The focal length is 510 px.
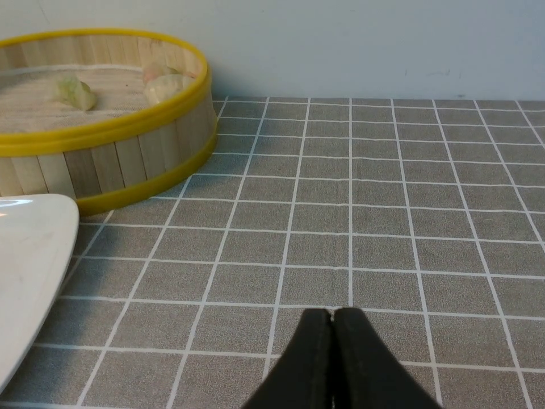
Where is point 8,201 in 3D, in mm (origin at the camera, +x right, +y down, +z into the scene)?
(-190, -2, 386)

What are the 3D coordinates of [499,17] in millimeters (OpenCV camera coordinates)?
(237, -196, 530)

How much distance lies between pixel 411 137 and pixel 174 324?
12.25 inches

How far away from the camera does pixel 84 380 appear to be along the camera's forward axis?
0.286 m

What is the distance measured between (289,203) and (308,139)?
0.115 meters

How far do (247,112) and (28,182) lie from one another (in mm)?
250

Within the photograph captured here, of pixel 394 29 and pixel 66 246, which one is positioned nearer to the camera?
pixel 66 246

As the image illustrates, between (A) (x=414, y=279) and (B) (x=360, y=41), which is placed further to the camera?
(B) (x=360, y=41)

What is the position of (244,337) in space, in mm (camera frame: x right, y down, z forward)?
(-17, 78, 305)

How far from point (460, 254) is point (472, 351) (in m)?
0.089

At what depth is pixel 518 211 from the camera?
1.327ft

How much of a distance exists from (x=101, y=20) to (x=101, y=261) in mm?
321

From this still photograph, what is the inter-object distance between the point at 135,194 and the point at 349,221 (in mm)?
172

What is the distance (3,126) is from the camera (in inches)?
18.99

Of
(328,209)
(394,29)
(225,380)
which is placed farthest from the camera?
(394,29)

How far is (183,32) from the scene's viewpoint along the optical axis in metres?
0.571

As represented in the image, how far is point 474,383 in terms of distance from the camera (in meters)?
0.273

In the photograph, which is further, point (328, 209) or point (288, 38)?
point (288, 38)

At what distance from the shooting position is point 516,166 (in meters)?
0.463

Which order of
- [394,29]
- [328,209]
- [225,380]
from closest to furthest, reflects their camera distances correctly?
[225,380] < [328,209] < [394,29]

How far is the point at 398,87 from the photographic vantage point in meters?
0.583

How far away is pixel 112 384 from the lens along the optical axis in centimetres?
28.3

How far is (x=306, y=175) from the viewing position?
455 millimetres
